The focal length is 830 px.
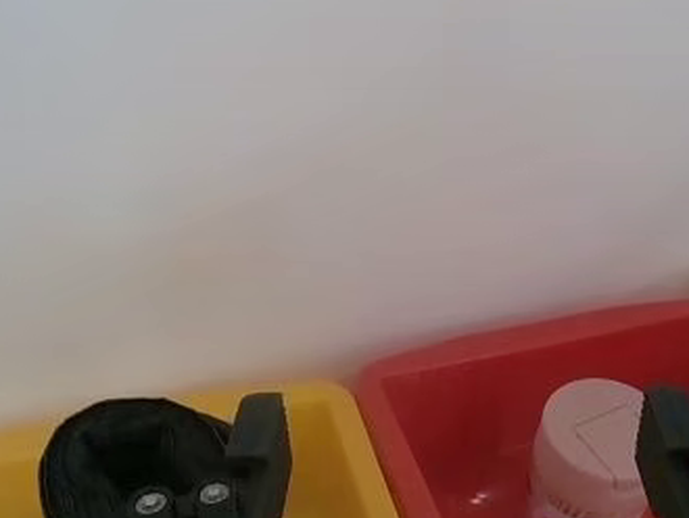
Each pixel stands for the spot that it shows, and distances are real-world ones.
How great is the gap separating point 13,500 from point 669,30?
0.983 feet

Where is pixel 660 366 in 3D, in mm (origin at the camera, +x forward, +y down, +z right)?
(388, 52, 156)

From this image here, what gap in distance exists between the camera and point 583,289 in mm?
372

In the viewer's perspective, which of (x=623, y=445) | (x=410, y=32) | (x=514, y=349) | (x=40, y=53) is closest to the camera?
(x=40, y=53)

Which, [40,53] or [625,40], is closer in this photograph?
[40,53]

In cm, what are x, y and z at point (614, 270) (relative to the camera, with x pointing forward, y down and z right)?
(37.4, 0.5, 12.6)

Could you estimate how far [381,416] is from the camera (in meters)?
0.331

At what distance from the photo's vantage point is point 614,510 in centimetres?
29.4

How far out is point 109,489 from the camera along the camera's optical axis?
178 mm

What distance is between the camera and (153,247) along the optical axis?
10.76 inches

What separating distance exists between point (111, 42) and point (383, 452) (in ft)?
0.577

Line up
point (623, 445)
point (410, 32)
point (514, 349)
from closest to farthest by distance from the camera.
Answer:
point (410, 32) → point (623, 445) → point (514, 349)

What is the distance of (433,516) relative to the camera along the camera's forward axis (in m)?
0.292

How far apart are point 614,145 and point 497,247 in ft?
0.206

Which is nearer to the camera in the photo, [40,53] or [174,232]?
[40,53]

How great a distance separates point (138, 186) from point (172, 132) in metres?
0.020

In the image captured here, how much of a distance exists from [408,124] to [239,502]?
6.65 inches

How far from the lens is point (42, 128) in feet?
0.783

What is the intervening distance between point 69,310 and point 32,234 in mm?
31

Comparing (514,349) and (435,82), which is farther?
(514,349)

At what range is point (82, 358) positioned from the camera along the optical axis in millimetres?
290

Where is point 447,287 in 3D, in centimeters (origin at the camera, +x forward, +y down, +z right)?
(33.5, 1.2, 4.3)

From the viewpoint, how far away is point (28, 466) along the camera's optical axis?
30.2 centimetres
